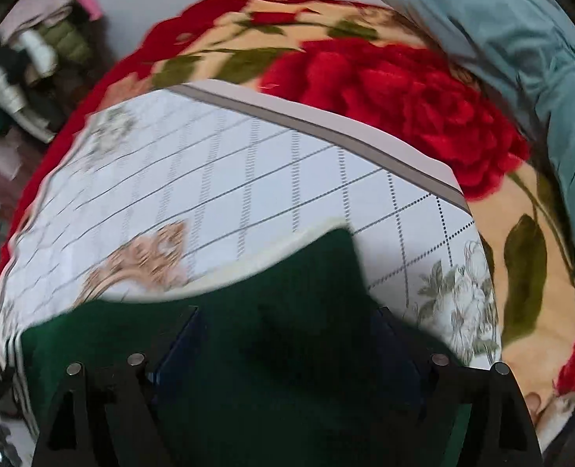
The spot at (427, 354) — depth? 7.0 centimeters
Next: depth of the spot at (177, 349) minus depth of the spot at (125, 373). 2.5 centimeters
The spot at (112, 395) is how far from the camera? 4.7 centimeters
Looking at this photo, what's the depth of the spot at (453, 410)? 4.2 centimeters
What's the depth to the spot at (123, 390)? 4.9 centimeters
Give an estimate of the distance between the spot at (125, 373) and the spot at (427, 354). 10.7 centimeters
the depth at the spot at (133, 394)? 4.8 centimeters
